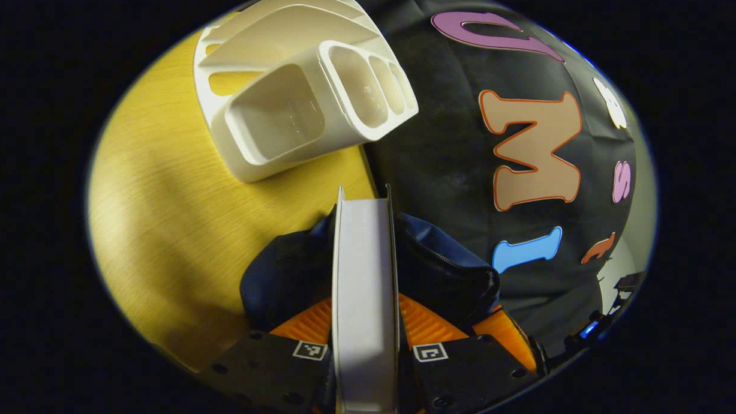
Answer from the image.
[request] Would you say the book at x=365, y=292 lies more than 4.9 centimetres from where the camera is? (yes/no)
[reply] yes
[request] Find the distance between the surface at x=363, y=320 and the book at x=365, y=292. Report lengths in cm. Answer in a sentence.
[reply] The book at x=365, y=292 lies at a distance from the surface at x=363, y=320 of about 2.2 centimetres.
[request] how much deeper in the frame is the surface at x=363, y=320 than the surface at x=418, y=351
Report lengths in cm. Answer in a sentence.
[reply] The distance from the camera to the surface at x=363, y=320 exceeds that to the surface at x=418, y=351 by 4.1 centimetres.
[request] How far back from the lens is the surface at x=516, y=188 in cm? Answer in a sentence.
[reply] The surface at x=516, y=188 has a depth from the camera of 35.9 centimetres.
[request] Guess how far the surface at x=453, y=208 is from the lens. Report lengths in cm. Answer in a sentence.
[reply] From the viewpoint of this photo, the surface at x=453, y=208 is 45.5 centimetres away.
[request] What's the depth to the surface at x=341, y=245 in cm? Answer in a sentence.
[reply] Looking through the camera, the surface at x=341, y=245 is about 13.6 centimetres away.
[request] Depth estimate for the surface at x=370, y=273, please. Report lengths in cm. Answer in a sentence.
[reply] From the lens, the surface at x=370, y=273 is about 12.5 centimetres away.
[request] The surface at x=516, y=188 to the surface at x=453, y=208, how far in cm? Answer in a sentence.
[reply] The distance separating the surface at x=516, y=188 and the surface at x=453, y=208 is roughly 17.7 centimetres.
